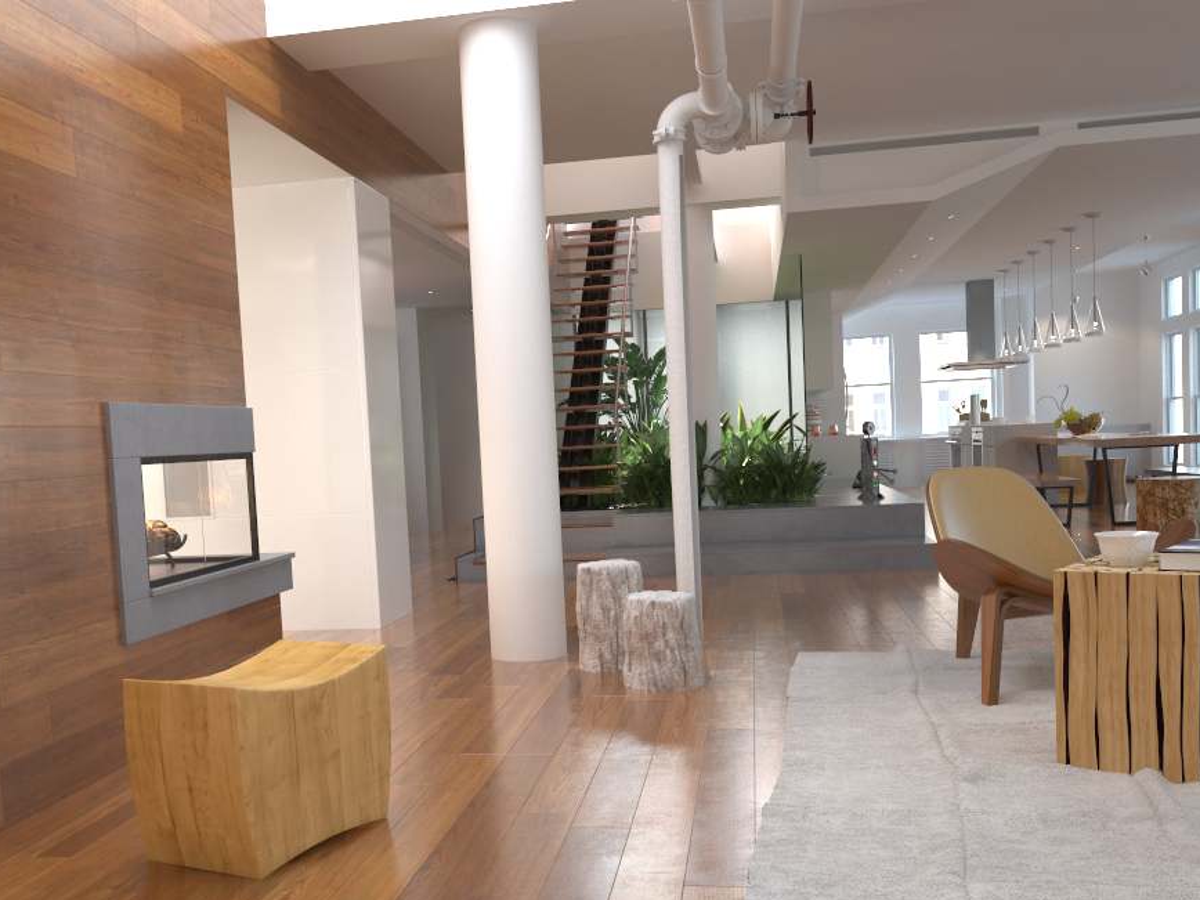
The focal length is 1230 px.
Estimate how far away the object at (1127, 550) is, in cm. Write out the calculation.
Opposite edges: (1095, 536), (1158, 536)
Real size ≈ 16.5 cm
Size in the image = 1158 - 1095 = 63 px
Depth = focal length × real size / size in the image = 1230 × 16.5 / 63 = 322.1 cm
